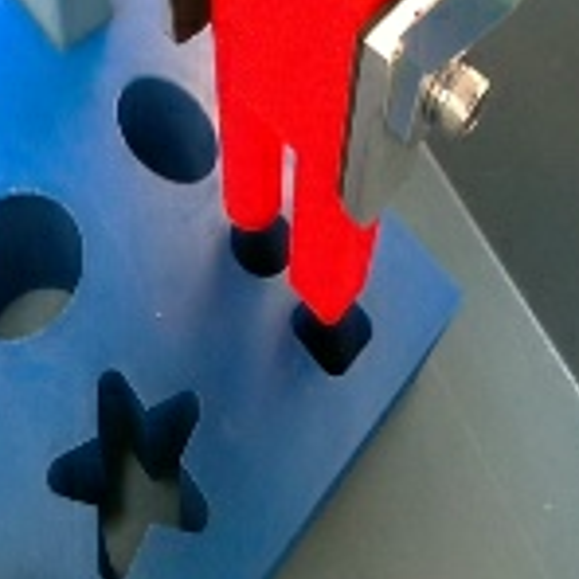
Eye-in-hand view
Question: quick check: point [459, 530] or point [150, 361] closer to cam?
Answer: point [150, 361]

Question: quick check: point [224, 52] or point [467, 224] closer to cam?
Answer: point [224, 52]

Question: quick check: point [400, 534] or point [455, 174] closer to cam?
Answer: point [400, 534]

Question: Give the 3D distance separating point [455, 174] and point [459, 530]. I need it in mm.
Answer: 127 millimetres

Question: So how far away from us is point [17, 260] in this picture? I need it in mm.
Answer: 226 millimetres

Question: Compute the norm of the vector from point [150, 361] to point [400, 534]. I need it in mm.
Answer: 107 millimetres

